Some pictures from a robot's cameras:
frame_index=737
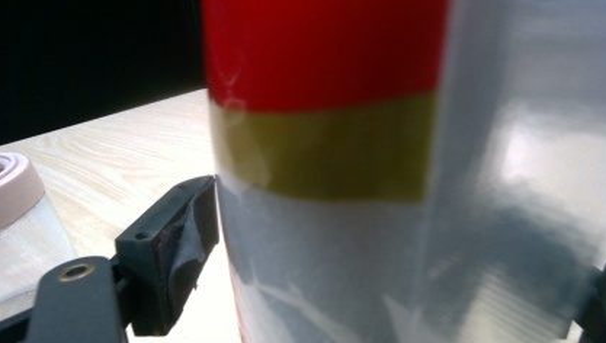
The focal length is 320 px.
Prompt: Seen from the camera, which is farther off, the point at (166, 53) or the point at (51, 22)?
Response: The point at (166, 53)

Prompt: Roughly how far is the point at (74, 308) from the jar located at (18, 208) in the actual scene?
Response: About 4.8 inches

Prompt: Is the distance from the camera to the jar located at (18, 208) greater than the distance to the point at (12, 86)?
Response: No

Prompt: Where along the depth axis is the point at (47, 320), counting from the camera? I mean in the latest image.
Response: About 1.9 inches

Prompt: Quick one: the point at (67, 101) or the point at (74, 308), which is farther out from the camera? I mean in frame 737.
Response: The point at (67, 101)

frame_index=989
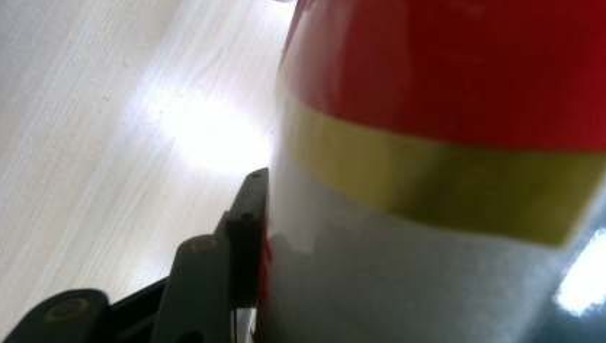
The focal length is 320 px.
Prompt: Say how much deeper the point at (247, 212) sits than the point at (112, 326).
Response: About 1.0 inches

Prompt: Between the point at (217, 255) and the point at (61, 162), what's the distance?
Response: About 5.8 inches

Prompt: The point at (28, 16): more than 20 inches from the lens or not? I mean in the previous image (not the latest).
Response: Yes

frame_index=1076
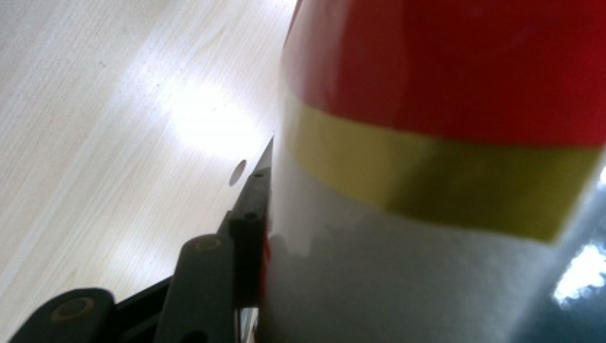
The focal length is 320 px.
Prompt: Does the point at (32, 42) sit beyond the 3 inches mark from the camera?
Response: Yes

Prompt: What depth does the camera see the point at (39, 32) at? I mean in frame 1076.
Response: About 5.4 inches

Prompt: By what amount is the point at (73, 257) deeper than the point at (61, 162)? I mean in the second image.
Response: About 1.4 inches

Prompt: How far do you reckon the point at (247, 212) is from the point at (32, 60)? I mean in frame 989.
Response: About 4.9 inches

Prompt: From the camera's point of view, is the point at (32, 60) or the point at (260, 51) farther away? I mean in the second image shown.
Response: The point at (260, 51)

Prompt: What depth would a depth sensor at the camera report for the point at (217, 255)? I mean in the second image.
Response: About 2.9 inches

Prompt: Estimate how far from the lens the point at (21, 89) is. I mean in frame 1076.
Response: About 5.5 inches

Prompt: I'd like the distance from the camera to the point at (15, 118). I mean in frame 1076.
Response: About 5.6 inches

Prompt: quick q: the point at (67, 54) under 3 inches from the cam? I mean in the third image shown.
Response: No

